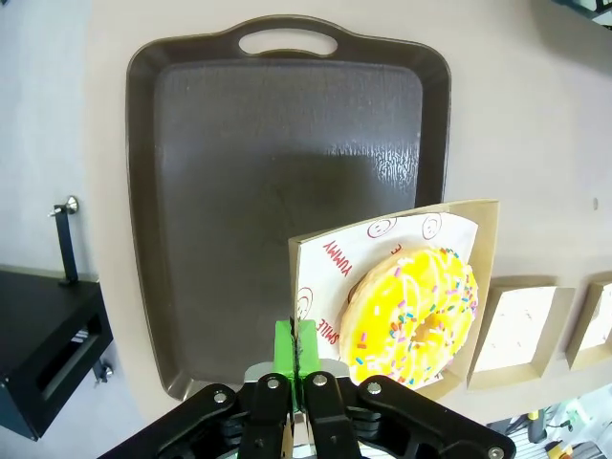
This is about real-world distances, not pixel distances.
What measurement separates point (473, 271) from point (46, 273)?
63.60 inches

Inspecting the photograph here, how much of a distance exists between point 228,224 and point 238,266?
44 millimetres

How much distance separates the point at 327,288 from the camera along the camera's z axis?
15.9 cm

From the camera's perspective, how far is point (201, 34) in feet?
0.827

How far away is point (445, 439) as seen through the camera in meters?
0.074

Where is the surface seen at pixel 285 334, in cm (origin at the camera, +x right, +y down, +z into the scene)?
(-0.8, 4.0, 13.3)

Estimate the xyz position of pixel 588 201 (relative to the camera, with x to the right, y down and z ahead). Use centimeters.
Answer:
(35.8, -4.1, 33.1)

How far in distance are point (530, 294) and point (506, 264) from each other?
66 millimetres

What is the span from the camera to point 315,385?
0.098m

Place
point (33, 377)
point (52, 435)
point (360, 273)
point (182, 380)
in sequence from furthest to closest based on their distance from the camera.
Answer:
point (52, 435)
point (33, 377)
point (182, 380)
point (360, 273)

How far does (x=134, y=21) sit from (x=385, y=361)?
36.0 cm

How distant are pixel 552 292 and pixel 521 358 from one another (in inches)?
4.14

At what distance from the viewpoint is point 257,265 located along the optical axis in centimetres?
34.0

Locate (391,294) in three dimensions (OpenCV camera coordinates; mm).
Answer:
(40, 28, 156)

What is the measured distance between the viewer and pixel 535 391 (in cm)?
42.5

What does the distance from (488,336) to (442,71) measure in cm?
29.6

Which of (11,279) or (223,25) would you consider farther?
(11,279)

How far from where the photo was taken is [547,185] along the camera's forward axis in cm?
32.5

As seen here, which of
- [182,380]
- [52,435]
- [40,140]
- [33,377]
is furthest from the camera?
[52,435]

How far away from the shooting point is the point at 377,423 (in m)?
0.093

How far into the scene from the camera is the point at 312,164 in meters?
0.312

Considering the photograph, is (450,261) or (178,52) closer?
(450,261)

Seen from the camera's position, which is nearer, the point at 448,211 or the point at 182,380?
the point at 448,211
